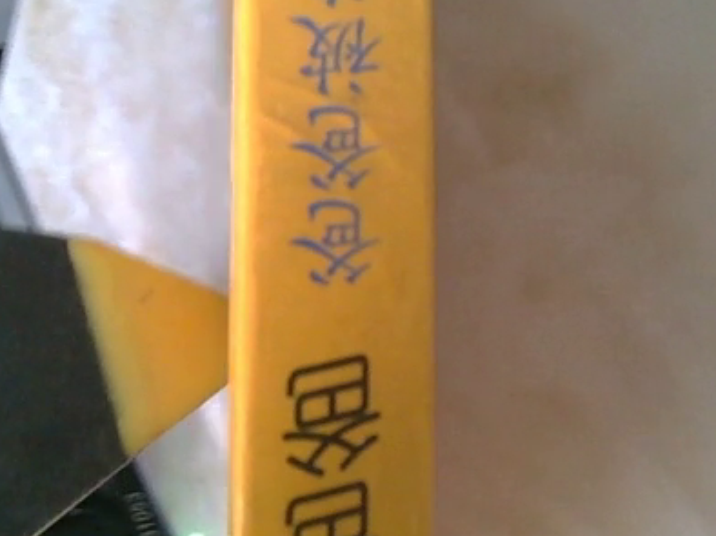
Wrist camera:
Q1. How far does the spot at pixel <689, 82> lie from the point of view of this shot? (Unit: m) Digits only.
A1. 0.119

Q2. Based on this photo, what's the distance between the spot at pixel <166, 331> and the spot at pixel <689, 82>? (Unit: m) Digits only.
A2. 0.093

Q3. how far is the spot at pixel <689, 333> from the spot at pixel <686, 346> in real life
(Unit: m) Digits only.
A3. 0.002

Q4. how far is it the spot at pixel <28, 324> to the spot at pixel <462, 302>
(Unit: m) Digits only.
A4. 0.089

